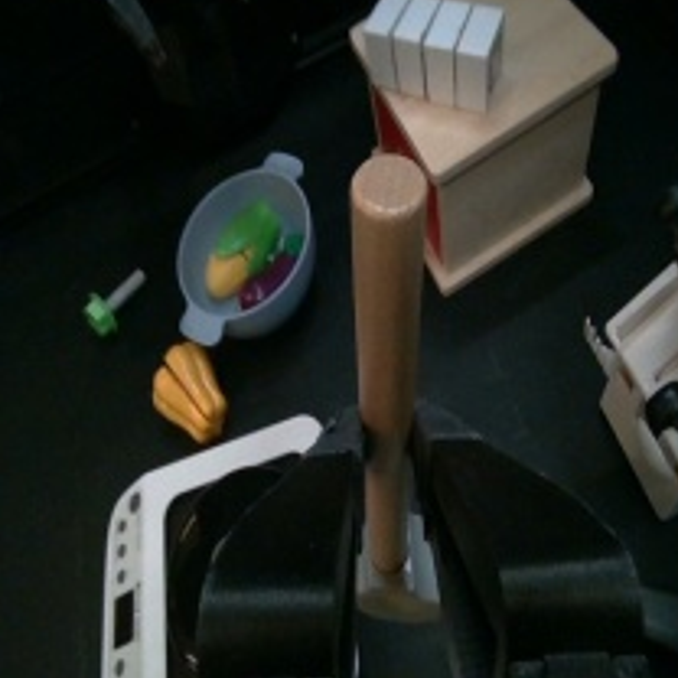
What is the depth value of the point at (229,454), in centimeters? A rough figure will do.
Approximately 39 centimeters.
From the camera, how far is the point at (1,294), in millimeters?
It's about 593 millimeters away.
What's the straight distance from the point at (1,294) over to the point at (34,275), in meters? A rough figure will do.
I get 0.04 meters.
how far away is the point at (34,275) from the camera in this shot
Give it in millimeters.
Estimated at 595 millimeters.
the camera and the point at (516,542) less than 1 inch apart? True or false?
False.
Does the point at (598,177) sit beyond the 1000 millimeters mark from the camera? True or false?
False.
